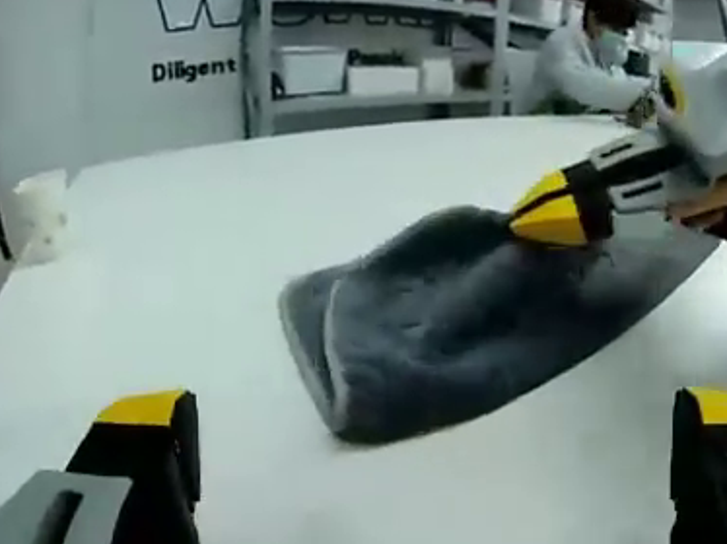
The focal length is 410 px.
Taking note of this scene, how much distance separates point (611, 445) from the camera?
0.564ft

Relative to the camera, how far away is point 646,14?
327.9 cm

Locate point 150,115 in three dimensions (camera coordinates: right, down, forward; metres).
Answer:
(-1.296, -0.855, 2.086)

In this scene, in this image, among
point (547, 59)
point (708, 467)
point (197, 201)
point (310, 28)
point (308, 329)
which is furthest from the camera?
point (310, 28)

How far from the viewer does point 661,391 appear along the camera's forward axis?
195 millimetres

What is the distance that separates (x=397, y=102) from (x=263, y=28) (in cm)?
92.2

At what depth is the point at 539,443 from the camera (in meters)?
0.183

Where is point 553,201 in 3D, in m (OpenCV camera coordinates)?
(0.127, -0.046, 0.255)

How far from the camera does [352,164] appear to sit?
657 millimetres

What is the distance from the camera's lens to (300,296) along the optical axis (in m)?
0.304

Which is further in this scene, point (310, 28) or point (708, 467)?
point (310, 28)

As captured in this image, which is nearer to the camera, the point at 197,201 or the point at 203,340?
the point at 203,340

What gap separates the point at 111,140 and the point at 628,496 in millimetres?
2621

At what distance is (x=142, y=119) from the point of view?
2074 millimetres

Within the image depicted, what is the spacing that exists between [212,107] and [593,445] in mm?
2545

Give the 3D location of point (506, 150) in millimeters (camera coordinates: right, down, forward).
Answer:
(275, -234, 742)

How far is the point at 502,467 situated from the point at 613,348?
125 millimetres

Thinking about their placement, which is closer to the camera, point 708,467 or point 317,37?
point 708,467

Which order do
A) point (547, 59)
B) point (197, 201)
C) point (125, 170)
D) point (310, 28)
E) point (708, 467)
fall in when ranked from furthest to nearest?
point (310, 28) → point (547, 59) → point (125, 170) → point (197, 201) → point (708, 467)

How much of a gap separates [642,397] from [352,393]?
0.167 meters

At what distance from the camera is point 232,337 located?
0.275 metres

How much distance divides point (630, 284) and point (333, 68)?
7.209 feet

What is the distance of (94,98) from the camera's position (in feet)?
6.070
